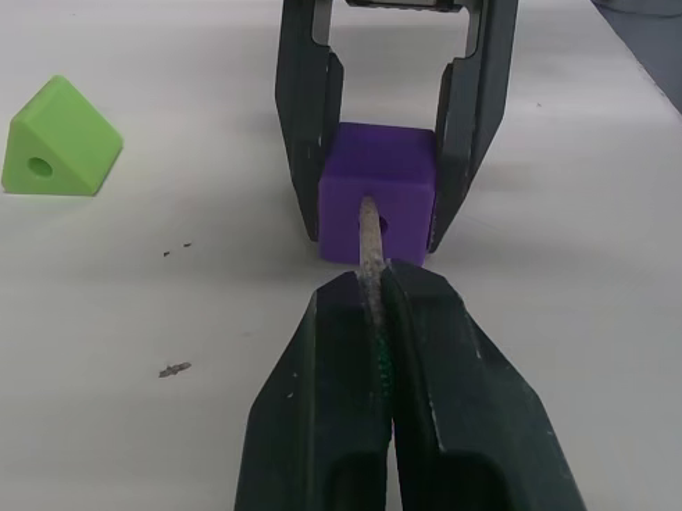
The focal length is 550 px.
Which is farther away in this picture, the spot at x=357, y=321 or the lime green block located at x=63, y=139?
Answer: lime green block located at x=63, y=139
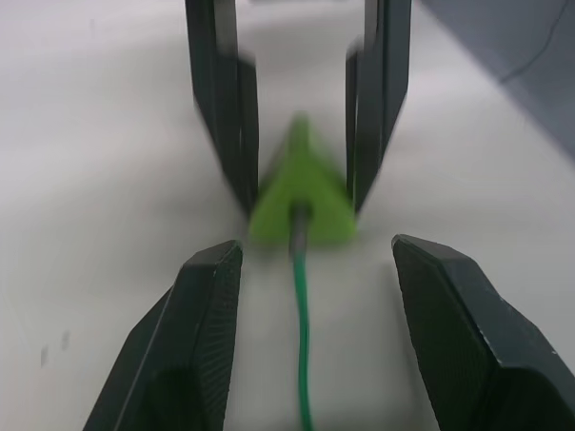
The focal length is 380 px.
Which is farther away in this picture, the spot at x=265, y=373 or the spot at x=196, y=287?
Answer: spot at x=265, y=373
